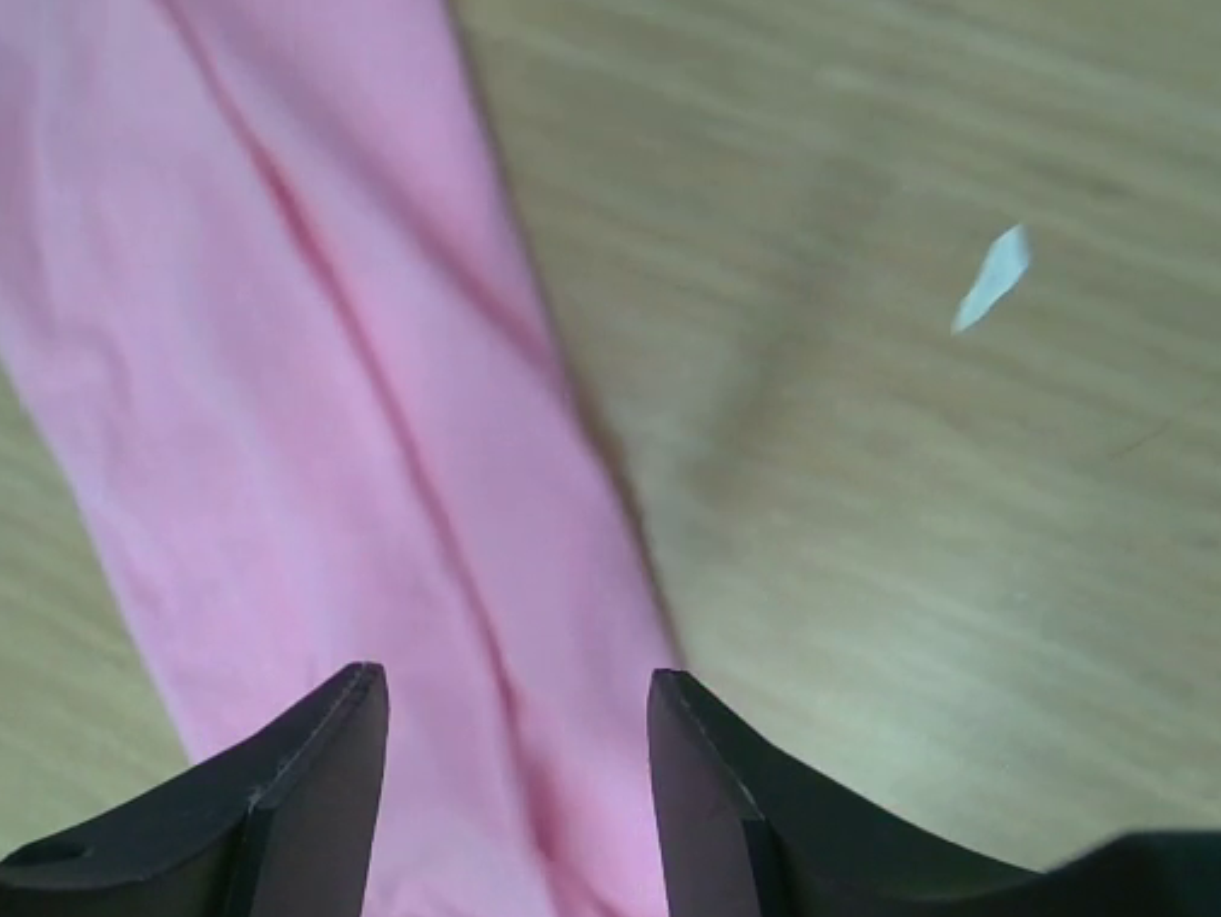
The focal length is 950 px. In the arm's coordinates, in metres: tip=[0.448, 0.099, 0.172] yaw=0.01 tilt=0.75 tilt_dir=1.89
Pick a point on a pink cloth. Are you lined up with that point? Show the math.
Pink cloth: at (223, 215)
Going straight down, the gripper lands at: (655, 549)
Error right in the picture ≈ -0.148 m
Error up in the picture ≈ 0.107 m
Picture right, in the arm's axes = (cos(yaw), sin(yaw)) = (cos(0.01), sin(0.01)) = (1.000, 0.010)
Picture up, in the arm's axes = (-sin(yaw), cos(yaw)) = (-0.010, 1.000)
Move = error right × picture right + error up × picture up = -0.148 × (1.000, 0.010) + 0.107 × (-0.010, 1.000) = (-0.149, 0.106) m
New position = tip + move = (0.448, 0.099) + (-0.149, 0.106) = (0.299, 0.205) m
Length of the move = √((-0.149)² + 0.106²) = 0.183 m
Lined up (within 0.02 m)? 0.183 ≥ 0.02, so no
